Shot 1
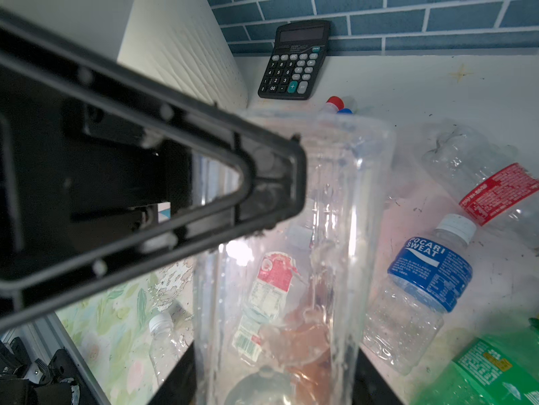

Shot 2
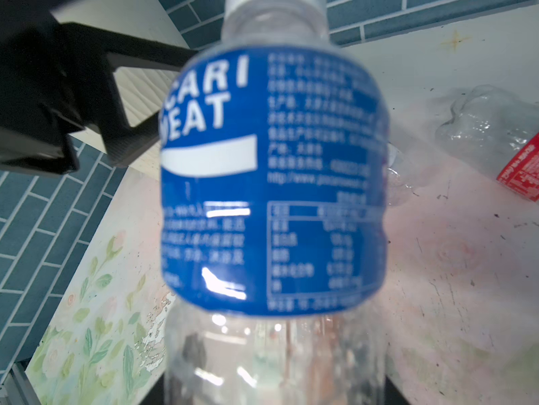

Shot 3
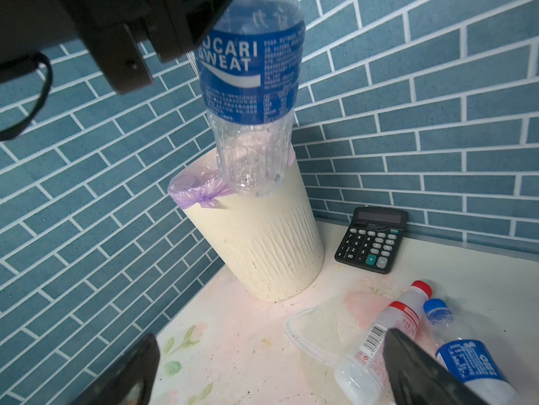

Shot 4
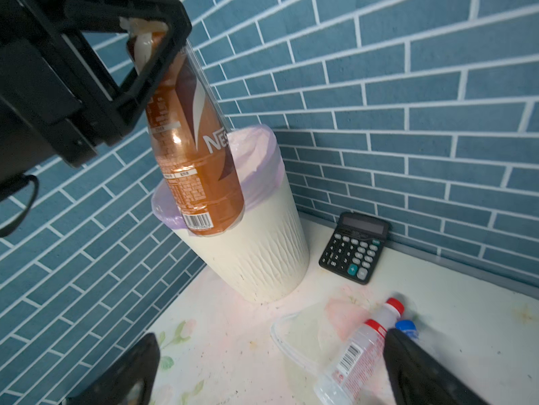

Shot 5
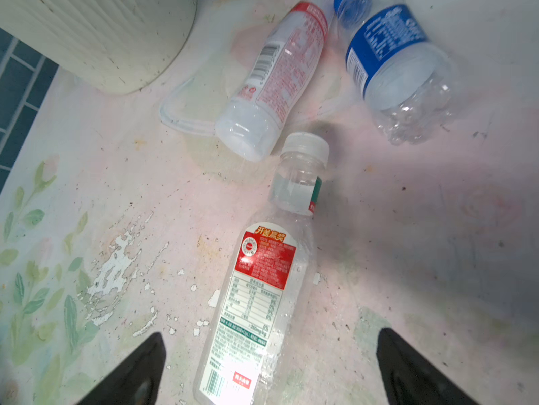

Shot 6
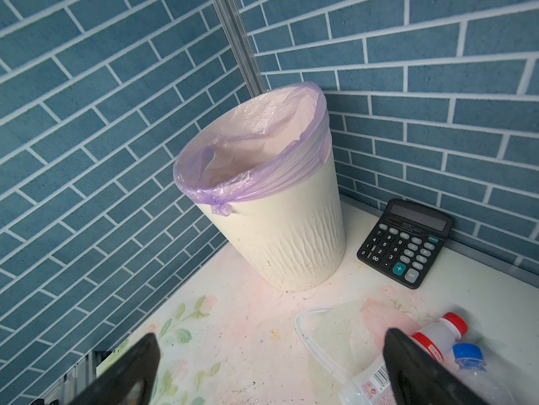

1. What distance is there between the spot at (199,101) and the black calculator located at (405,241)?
Roughly 53.6cm.
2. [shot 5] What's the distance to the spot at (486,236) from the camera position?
Roughly 17.1cm.
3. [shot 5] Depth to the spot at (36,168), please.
Roughly 39.1cm.
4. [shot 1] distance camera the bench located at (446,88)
Roughly 34.9cm.
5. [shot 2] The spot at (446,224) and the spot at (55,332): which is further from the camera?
The spot at (55,332).
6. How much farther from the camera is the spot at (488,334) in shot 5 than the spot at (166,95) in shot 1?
11.0cm.
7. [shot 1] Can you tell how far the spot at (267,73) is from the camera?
Roughly 49.2cm.
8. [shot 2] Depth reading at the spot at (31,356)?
Roughly 50.6cm.
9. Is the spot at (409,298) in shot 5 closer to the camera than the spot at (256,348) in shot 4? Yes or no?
Yes.
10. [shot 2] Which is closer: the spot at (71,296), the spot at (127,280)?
The spot at (127,280).
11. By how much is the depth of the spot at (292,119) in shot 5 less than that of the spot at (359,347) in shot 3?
6.3cm.
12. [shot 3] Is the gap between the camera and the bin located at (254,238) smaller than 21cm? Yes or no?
No.
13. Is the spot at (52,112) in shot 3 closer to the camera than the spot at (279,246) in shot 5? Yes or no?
No.
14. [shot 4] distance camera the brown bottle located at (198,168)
Roughly 16.6cm.
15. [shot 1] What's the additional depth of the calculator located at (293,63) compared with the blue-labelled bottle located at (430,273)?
Roughly 25.1cm.
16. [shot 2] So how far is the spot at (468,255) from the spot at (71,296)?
Roughly 69.6cm.
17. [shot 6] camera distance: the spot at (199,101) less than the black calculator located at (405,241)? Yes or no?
No.
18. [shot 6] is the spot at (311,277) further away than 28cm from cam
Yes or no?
Yes.
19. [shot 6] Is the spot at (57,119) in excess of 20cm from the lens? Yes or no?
Yes.
